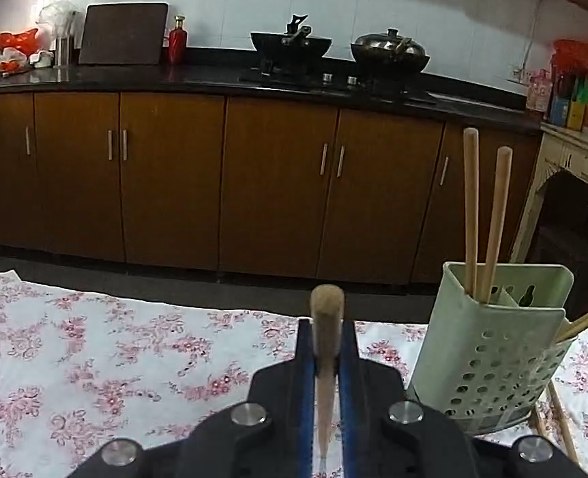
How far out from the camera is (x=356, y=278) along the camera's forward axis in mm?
1645

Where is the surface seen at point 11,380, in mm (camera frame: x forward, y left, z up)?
(309, 265, -131)

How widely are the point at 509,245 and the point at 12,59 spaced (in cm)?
243.3

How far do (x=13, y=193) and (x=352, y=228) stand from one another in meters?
1.39

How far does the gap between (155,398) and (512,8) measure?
2199mm

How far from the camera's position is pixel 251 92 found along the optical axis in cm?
131.9

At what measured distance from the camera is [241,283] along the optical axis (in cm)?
165.1

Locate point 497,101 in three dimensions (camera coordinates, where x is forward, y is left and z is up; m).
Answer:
(1.850, -1.016, 0.693)

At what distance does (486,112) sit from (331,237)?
2.704 ft

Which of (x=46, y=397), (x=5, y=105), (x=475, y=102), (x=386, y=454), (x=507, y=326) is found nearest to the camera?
(x=386, y=454)

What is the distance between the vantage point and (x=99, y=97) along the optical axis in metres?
1.30

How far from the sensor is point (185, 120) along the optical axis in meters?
1.35

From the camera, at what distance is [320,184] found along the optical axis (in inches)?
57.61

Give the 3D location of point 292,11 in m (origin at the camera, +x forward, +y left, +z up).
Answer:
(1.693, 0.020, 1.018)

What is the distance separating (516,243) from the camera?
1.50 m

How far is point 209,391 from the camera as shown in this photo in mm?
349

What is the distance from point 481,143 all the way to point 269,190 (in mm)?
795

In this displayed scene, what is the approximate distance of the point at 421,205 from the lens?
1.50 meters

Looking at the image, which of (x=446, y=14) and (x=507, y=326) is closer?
(x=507, y=326)

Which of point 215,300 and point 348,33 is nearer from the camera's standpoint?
point 215,300

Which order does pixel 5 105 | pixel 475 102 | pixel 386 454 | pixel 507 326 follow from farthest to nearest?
pixel 475 102, pixel 5 105, pixel 507 326, pixel 386 454

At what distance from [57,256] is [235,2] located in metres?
1.37

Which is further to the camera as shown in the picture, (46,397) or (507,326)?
(46,397)
